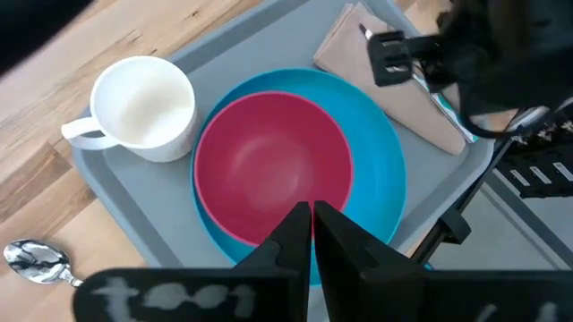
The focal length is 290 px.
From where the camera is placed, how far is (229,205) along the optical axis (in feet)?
0.960

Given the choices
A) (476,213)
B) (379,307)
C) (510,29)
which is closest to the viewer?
(379,307)

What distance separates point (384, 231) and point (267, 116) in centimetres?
19.0

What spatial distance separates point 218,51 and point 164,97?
0.105 metres

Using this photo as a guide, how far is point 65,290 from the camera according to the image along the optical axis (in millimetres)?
296

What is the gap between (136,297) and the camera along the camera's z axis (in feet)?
0.116

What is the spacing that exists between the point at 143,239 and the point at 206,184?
0.339 feet

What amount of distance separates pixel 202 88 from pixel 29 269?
0.861ft

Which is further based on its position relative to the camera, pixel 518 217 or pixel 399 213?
pixel 518 217

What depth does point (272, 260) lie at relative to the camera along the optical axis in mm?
63

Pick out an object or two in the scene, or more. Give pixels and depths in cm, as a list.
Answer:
- shiny metal spoon (37, 259): 29.0 cm
- folded beige paper napkin (392, 101): 39.8 cm

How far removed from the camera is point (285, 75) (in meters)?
0.359

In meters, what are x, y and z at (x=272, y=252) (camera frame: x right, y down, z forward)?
(-0.004, 0.020, 0.066)

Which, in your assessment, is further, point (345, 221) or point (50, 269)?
point (50, 269)

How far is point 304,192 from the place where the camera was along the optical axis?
1.074 feet

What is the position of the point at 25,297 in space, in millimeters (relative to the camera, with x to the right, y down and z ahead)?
(-265, 135, 290)

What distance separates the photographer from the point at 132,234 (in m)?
0.302

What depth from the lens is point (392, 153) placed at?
36.5cm
